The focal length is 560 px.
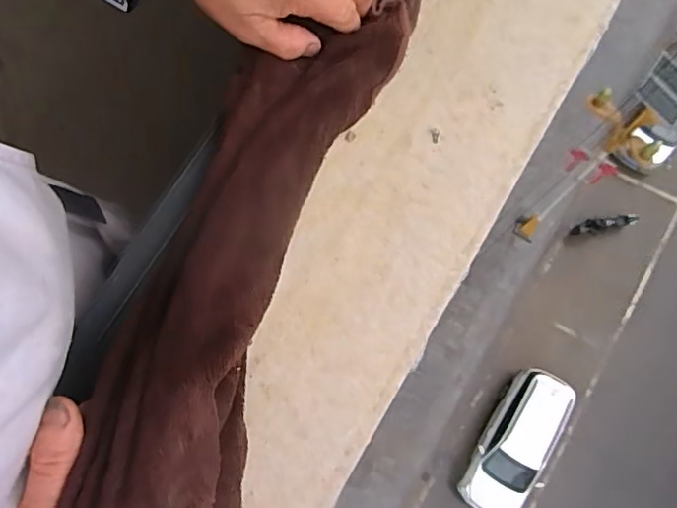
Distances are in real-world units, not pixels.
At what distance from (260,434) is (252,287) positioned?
0.10 m

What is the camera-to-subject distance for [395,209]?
40.4 centimetres

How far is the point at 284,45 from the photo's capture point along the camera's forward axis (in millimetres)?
399

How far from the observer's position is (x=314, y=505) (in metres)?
0.34

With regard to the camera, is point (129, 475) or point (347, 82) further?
point (347, 82)

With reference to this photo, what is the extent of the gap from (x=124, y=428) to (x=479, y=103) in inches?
13.01

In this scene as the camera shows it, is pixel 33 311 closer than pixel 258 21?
Yes

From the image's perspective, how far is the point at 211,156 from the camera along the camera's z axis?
1.276 feet

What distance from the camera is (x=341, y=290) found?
379mm

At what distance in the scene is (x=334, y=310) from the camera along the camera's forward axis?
373 millimetres

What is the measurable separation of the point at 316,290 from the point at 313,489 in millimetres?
125

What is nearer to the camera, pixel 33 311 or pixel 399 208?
pixel 33 311

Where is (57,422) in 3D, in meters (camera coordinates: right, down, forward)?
(-0.135, 0.081, 0.247)

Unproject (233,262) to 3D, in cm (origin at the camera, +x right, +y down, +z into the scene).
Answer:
(-6.7, 0.6, 34.3)

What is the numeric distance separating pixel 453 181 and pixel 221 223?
0.543 feet

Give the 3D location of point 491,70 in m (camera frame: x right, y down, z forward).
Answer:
(0.106, -0.132, 0.444)

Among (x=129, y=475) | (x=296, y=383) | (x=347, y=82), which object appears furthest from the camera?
(x=347, y=82)

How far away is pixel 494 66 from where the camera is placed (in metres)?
0.44

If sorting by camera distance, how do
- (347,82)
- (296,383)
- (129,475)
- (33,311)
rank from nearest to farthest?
(33,311) < (129,475) < (296,383) < (347,82)

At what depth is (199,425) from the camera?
0.27 m

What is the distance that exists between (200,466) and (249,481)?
0.09m

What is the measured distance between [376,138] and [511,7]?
0.15 m

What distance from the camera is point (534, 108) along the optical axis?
437mm
